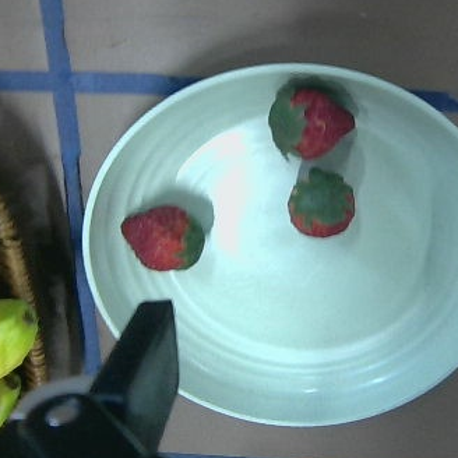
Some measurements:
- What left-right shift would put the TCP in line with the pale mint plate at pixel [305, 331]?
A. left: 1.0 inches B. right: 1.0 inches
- A
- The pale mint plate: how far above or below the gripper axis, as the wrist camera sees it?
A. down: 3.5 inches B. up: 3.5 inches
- A
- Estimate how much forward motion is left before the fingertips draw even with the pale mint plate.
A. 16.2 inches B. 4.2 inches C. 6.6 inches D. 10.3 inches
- C
